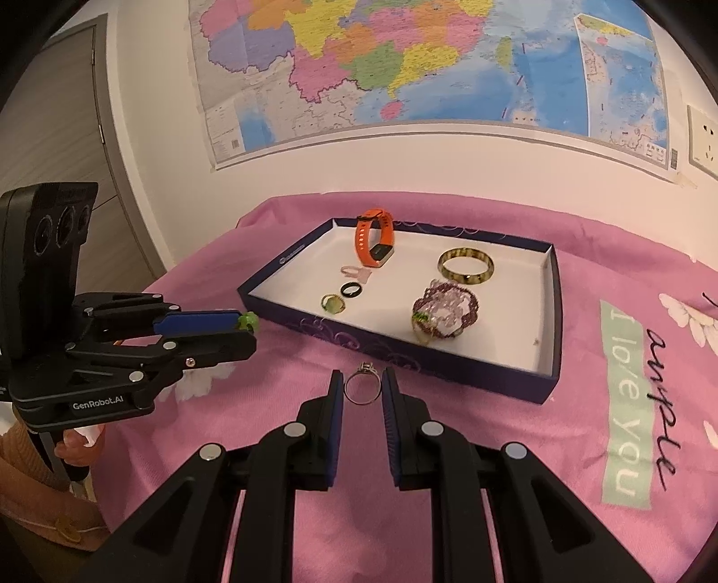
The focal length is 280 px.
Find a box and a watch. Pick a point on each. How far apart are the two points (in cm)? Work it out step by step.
Box: pixel (510, 353), depth ≈ 19.0 cm
Watch: pixel (377, 256), depth ≈ 31.4 cm
Offset in the image plane ≈ 13.6 cm
Depth offset = 31.4 − 19.0 = 12.4 cm
Straight-line distance = √(offset in the image plane² + depth offset²) = √(13.6² + 12.4²) = 18.4 cm
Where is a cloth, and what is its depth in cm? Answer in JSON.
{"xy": [365, 531], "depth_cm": 11.5}
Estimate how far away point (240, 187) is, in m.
0.58
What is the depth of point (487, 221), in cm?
33.5
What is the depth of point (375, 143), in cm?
37.1
